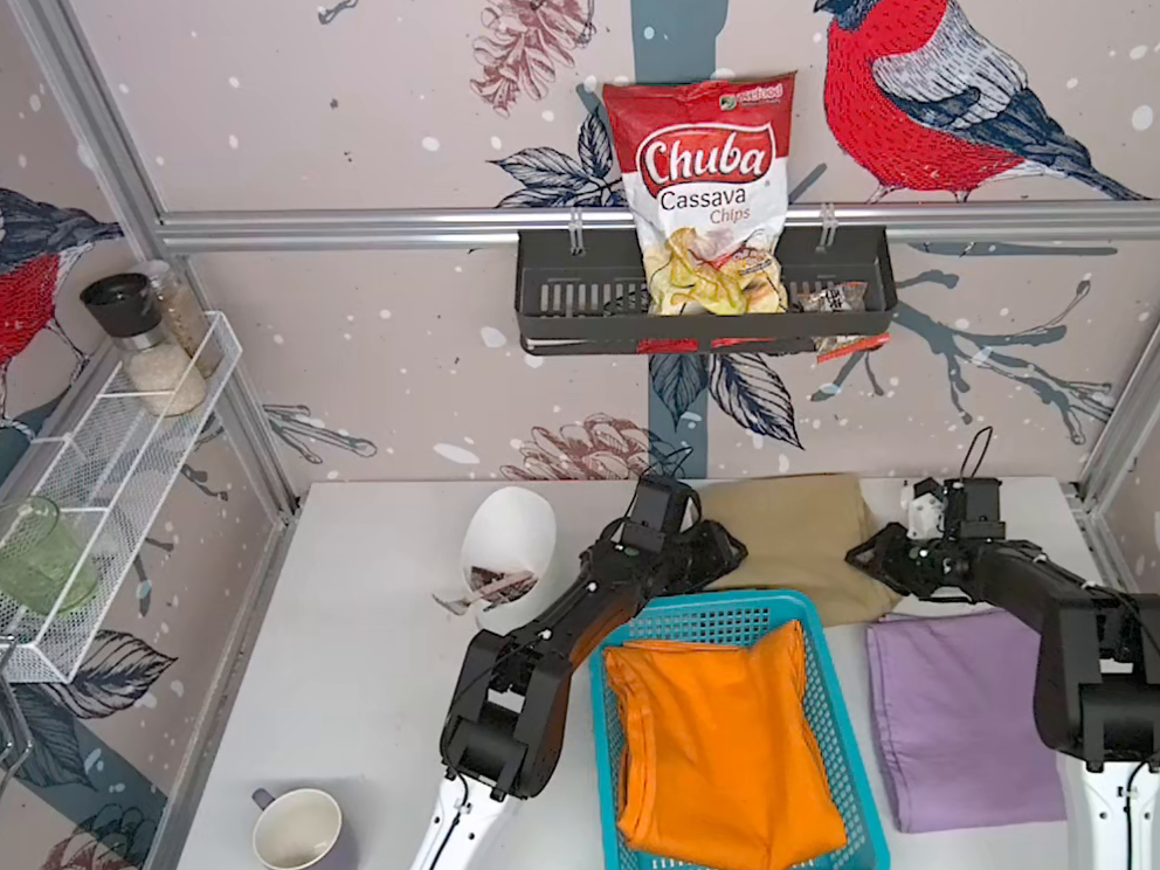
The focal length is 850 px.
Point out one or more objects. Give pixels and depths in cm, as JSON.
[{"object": "clear spice jar", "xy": [187, 318], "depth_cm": 87.1}, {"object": "small red snack packet", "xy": [870, 342], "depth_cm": 92.1}, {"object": "red cassava chips bag", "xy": [710, 227], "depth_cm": 85.4}, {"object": "black lid spice jar", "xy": [165, 382], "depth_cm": 84.4}]
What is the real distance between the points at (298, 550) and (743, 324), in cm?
70.5
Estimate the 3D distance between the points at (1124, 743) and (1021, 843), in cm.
28.8
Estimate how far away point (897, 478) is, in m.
1.26
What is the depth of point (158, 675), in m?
0.99
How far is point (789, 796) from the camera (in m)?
0.87
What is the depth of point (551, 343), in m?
0.93
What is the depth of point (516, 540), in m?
1.05
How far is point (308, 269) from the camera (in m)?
1.02
